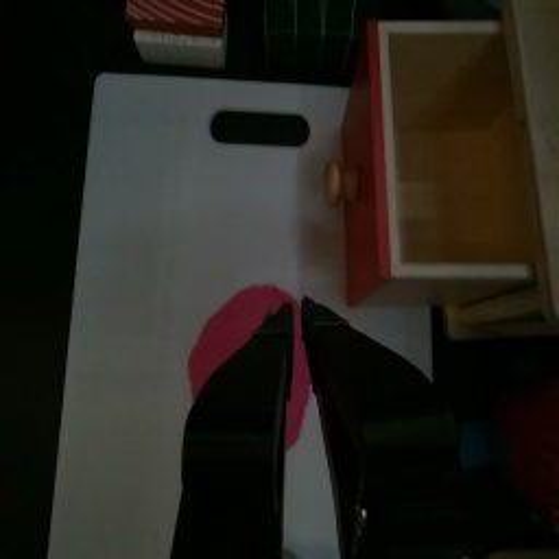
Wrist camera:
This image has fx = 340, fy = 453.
Operator: how far away is the white cutting board seen at (153,284) from the camera in this shot
Measure in m.
Robot: 0.263 meters
Operator: More than 0.5 meters between the camera and pixel (433,92)? Reply YES or NO.
Robot: NO
Operator: What's the distance from my viewpoint to pixel (282,175), in m?
Robot: 0.277 meters
Operator: For this image, is pixel (435,239) less than 0.6 meters away from the camera? Reply YES or NO.
Robot: YES
